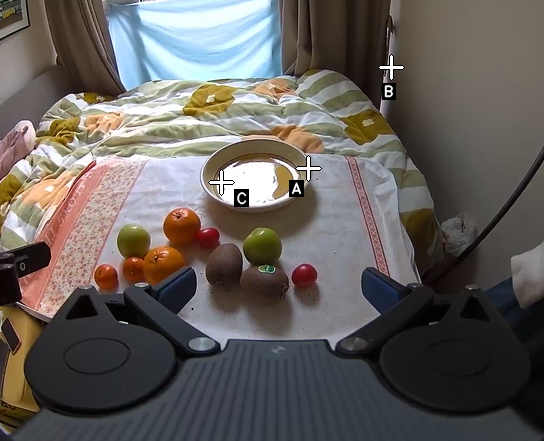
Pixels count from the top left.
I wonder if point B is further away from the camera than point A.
Yes.
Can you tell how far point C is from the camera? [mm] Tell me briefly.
It's about 468 mm away.
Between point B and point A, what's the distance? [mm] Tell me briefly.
Straight line: 1184 mm.
